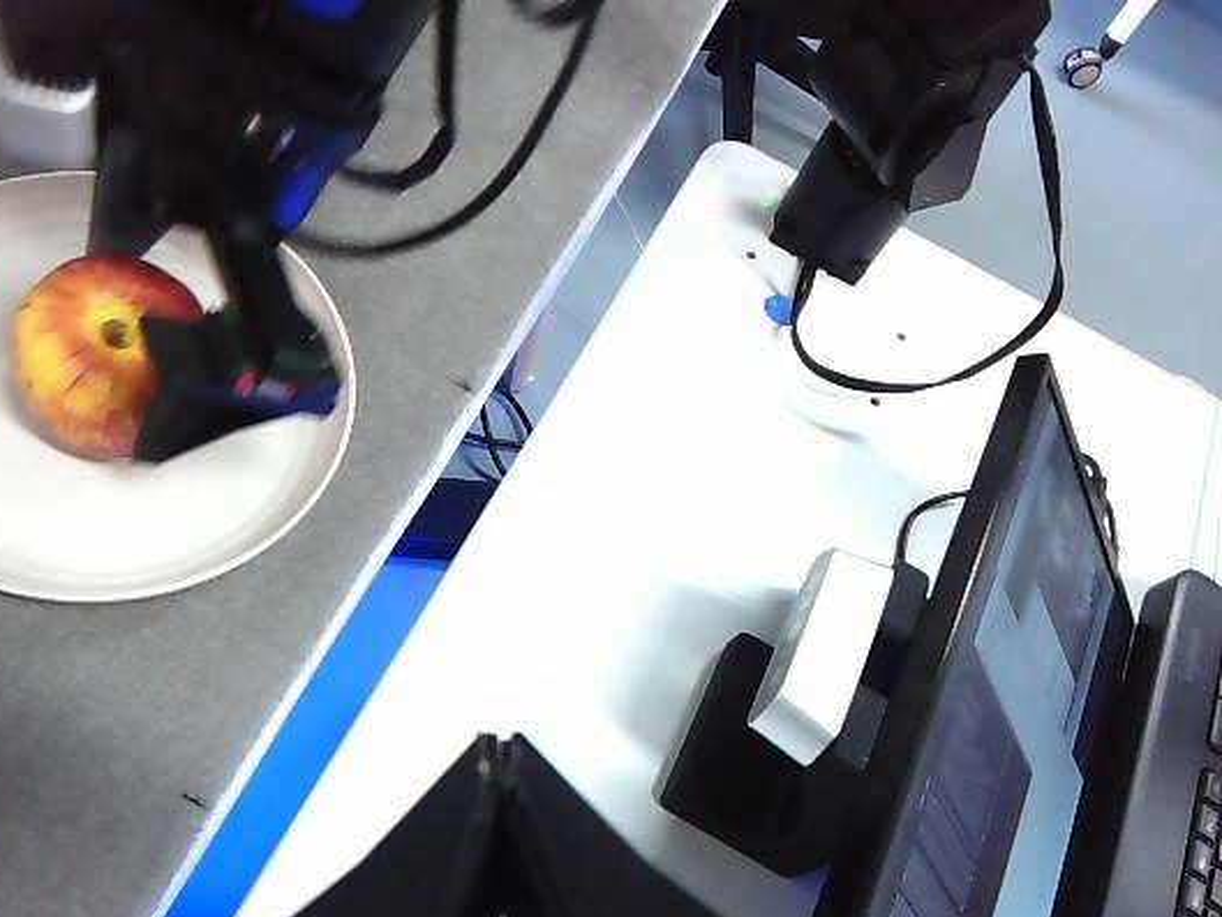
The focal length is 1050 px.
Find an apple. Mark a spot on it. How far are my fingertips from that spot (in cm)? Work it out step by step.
Where the fingertips would meet: at (499, 767), depth ≈ 13.3 cm
Apple: at (84, 368), depth ≈ 38.5 cm
Ahead = object depth − fingertip depth = 38.5 − 13.3 = 25.2 cm
Right of the fingertips ≈ -15.2 cm
Down from the fingertips ≈ -9.6 cm
Total distance = √(ahead² + right² + down²) = √(25.2² + (-15.2)² + (-9.6)²) = 31.0 cm
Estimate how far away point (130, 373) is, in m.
0.390
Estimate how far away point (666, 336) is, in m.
0.524
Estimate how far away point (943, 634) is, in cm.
33.7
